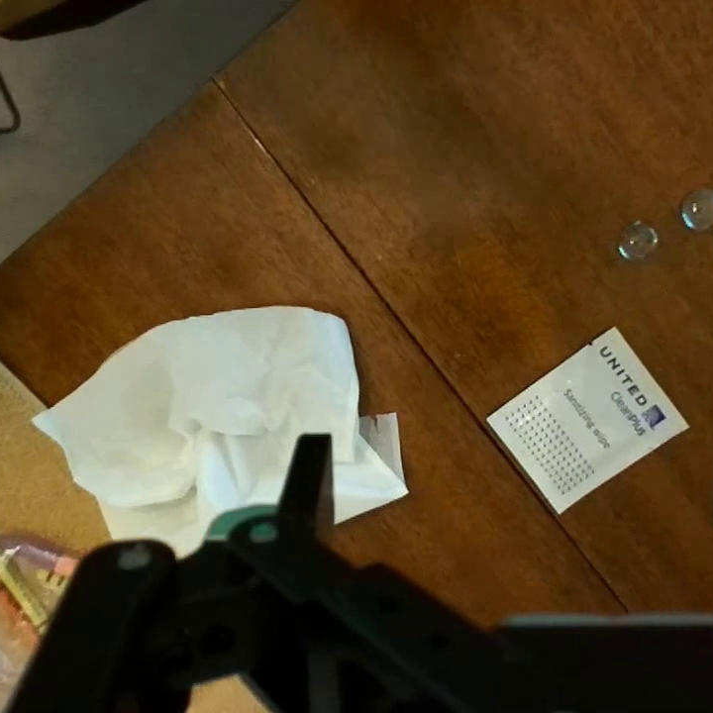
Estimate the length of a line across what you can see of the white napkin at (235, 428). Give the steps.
Physical size ≈ 15.1 cm
Edge pixels: (82, 487), (357, 382)
Size in pixels = √((357 − 82)² + (487 − 382)²) = 294 px
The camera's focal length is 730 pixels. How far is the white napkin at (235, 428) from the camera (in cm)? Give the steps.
Distance = focal length × physical size ÷ size in pixels = 730 × 15.1 ÷ 294 = 37.5 cm
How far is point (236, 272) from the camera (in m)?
0.373
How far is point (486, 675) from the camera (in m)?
0.076
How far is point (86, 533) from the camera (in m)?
0.402
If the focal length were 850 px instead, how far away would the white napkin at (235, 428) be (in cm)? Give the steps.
Distance = focal length × physical size ÷ size in pixels = 850 × 15.1 ÷ 294 = 43.7 cm
